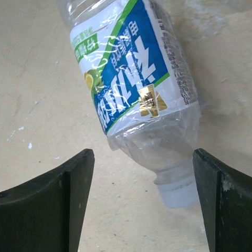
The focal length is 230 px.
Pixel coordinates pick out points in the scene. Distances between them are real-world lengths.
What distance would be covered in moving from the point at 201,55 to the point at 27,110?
0.605ft

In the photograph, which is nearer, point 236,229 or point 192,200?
point 236,229

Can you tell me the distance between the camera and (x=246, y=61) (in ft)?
0.520

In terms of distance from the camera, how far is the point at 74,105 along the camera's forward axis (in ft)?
0.735

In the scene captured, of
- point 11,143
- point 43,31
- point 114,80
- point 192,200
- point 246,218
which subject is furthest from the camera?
point 11,143

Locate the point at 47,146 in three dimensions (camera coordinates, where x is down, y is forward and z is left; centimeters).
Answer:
(2.1, 24.3, 8.1)

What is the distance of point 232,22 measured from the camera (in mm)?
160

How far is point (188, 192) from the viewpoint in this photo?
5.96 inches

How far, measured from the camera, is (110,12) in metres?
0.129

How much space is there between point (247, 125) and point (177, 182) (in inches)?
2.72

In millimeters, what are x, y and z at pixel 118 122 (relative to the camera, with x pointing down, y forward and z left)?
(-2, 134, 4)

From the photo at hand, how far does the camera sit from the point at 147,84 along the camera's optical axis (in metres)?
0.127

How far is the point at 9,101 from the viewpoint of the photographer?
0.855ft

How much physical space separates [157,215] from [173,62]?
134 mm

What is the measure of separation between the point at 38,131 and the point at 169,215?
15.8cm

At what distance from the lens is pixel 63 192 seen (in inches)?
3.80

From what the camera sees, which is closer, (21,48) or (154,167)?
(154,167)
